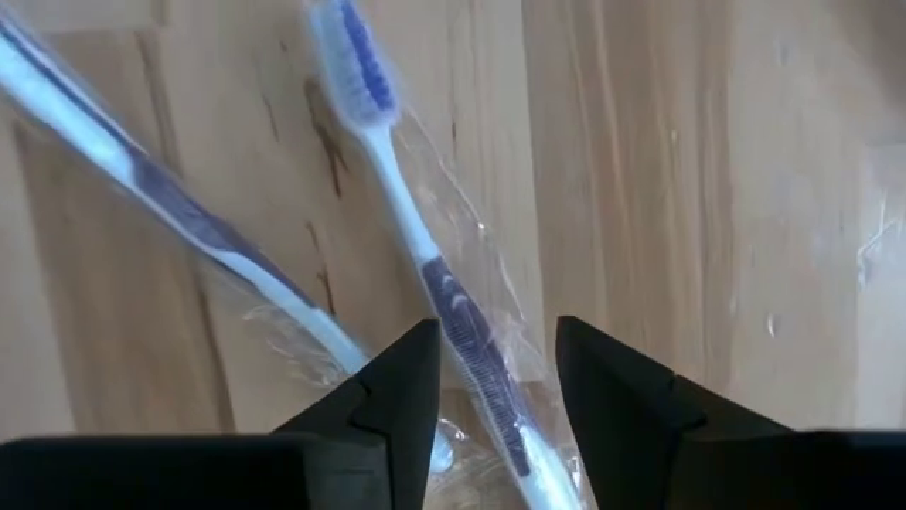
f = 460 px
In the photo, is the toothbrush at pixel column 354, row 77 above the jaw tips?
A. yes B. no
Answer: A
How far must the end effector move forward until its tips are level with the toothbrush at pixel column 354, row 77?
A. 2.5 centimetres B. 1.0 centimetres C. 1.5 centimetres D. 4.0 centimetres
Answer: A
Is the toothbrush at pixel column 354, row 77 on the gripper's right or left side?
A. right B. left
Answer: B
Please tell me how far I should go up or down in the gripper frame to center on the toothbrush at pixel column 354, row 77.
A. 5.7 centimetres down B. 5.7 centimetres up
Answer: B
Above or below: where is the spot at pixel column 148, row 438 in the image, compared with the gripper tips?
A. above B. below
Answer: B
